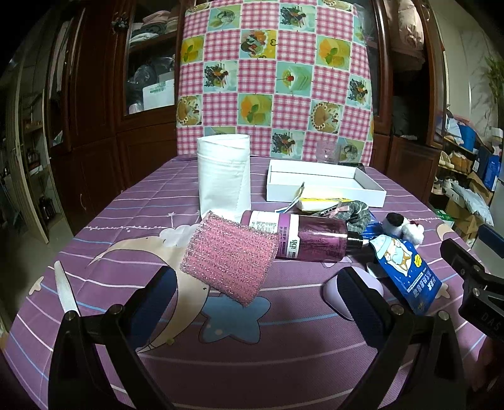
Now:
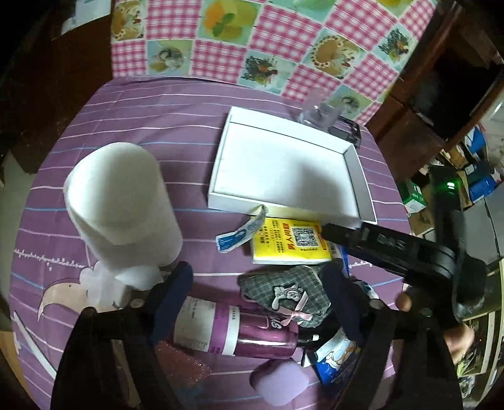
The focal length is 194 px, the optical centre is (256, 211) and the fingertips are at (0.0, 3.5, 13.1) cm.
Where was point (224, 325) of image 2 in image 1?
[287, 217]
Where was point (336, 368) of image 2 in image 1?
[404, 273]
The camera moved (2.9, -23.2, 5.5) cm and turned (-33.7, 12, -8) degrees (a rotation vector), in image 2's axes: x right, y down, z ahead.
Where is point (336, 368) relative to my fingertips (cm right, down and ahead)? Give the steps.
Match in image 1: (404, 273)
Lens distortion: too large to triangulate
Estimated depth ~ 17.6 cm
Right of the camera ~ 10.7 cm
Down from the camera ~ 20.8 cm
From the fingertips = (right, down, depth) - fingertips = (10.7, 20.8, 17.6) - (0.0, 3.5, 13.1) = (10.7, 17.3, 4.5) cm
Between the fingers? no
